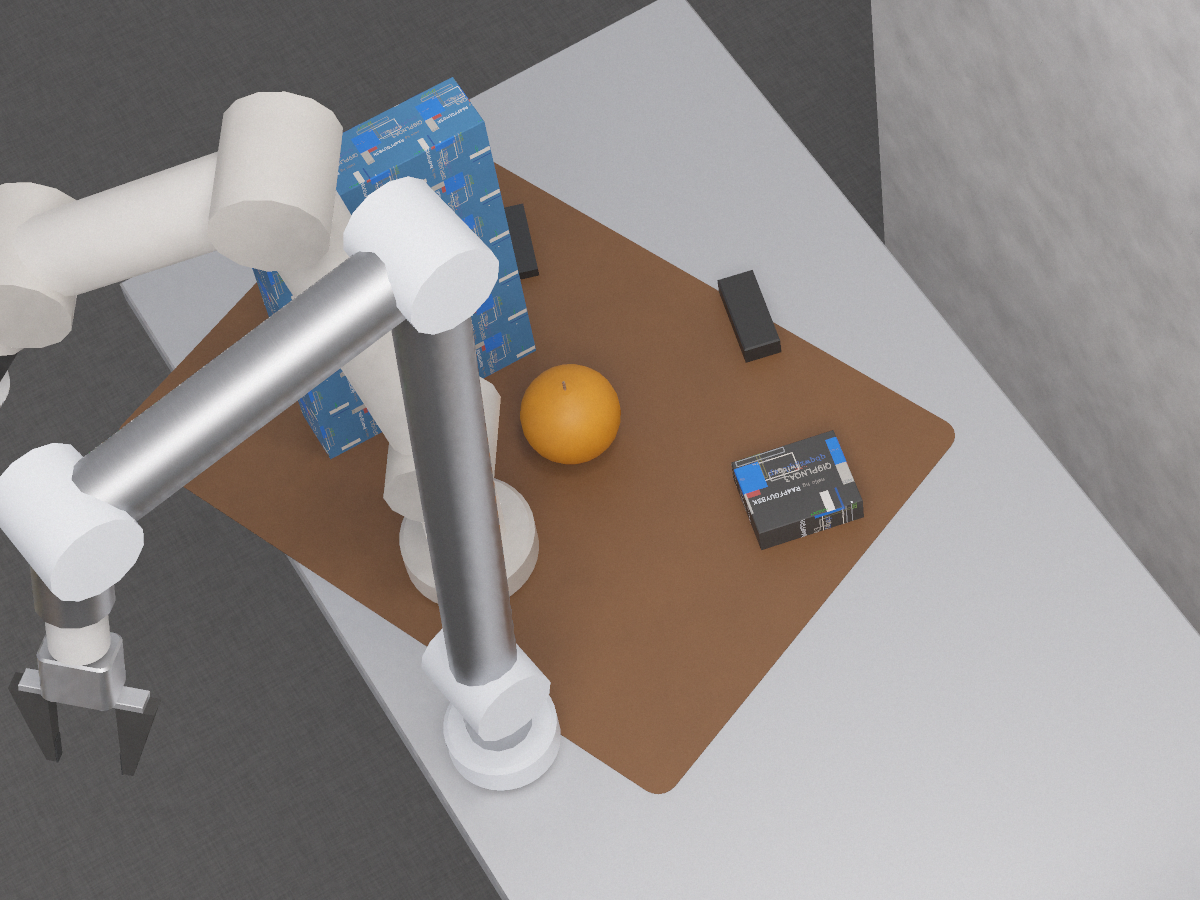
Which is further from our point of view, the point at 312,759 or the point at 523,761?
the point at 312,759

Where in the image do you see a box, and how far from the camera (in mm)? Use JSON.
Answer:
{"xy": [797, 490], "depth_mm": 2617}

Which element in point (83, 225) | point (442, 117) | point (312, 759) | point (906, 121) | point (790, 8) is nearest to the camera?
point (83, 225)

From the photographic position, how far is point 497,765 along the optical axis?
250.9 cm

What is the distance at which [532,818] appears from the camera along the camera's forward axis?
8.274 feet

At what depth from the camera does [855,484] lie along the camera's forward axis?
2615 mm

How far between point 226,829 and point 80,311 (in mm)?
734

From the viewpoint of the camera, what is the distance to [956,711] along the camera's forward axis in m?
2.531

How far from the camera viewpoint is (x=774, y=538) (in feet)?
8.576

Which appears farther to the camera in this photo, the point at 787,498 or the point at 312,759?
the point at 312,759

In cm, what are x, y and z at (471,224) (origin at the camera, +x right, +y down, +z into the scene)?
(-10.2, -17.9, 257.0)

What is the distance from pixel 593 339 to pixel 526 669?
41.3 cm

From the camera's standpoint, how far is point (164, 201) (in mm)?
2253

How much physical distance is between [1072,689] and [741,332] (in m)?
0.421

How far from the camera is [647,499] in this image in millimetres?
2661

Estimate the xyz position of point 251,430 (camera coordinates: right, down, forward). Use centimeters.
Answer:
(-21.8, -1.2, 202.5)

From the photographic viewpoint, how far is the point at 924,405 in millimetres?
2681

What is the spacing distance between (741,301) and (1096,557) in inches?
14.78
